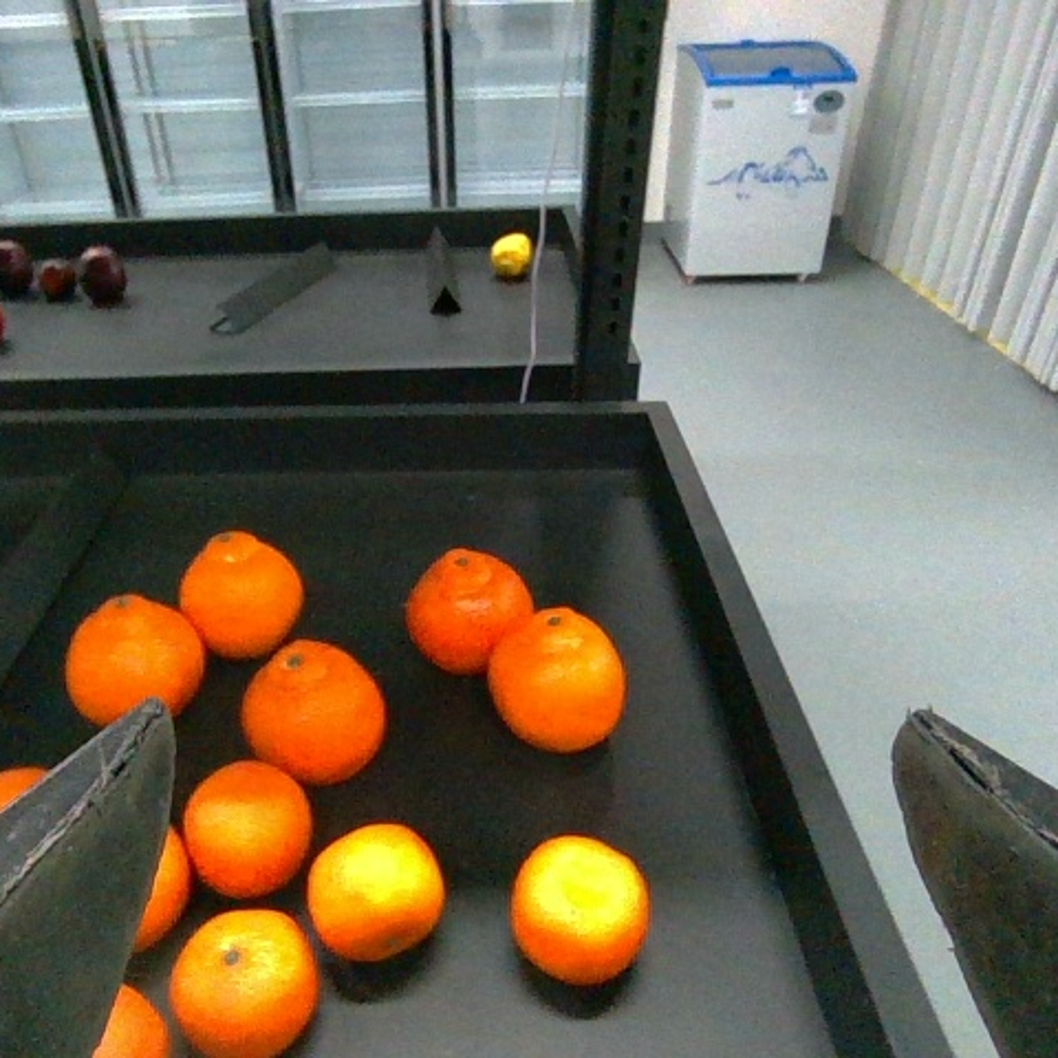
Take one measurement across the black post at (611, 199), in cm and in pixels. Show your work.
True size ≈ 5.8 cm
Edge pixels: (584, 198), (643, 201)
Apparent size = √((643 − 584)² + (201 − 198)²) = 59 px
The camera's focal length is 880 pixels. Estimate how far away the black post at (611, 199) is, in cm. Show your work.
Distance from the camera = focal length × true size ÷ apparent size = 880 × 5.8 ÷ 59 = 86.5 cm
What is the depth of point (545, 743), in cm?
60.5
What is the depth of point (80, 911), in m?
0.08
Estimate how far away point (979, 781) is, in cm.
8.5
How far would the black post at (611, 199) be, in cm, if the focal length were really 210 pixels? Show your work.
Distance from the camera = focal length × true size ÷ apparent size = 210 × 5.8 ÷ 59 = 20.6 cm
